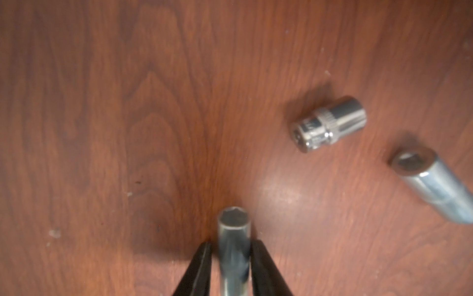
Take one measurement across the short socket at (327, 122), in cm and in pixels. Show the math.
Actual size ≈ 1.4 cm
Opposite edges: (320, 108), (337, 140)
Size in the image = sqrt((337 - 320)^2 + (140 - 108)^2) = 36 px
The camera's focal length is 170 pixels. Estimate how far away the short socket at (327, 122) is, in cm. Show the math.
Distance from the camera = focal length * actual size / size in the image = 170 * 1.4 / 36 = 6.6 cm
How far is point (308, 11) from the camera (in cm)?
6.8
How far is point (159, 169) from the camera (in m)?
0.08
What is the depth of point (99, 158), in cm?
7.9
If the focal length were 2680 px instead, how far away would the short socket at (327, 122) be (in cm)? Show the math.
Distance from the camera = focal length * actual size / size in the image = 2680 * 1.4 / 36 = 104.2 cm
